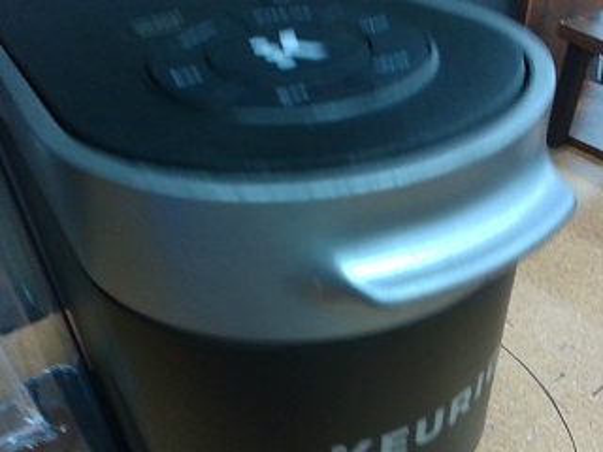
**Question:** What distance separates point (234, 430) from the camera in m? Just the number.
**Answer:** 0.134

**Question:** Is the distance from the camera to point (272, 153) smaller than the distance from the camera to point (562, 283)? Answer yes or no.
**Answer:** yes

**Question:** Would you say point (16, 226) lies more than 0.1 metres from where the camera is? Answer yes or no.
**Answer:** yes

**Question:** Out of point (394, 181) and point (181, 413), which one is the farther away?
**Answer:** point (181, 413)

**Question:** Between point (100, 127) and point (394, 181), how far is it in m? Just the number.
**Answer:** 0.059

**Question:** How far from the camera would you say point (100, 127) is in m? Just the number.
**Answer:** 0.113

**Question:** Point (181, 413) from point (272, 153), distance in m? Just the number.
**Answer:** 0.073

